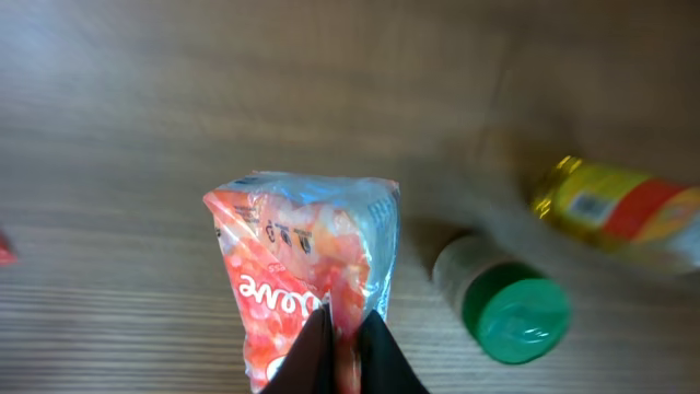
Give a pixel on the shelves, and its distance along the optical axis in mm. not in view
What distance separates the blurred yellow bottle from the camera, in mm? 229
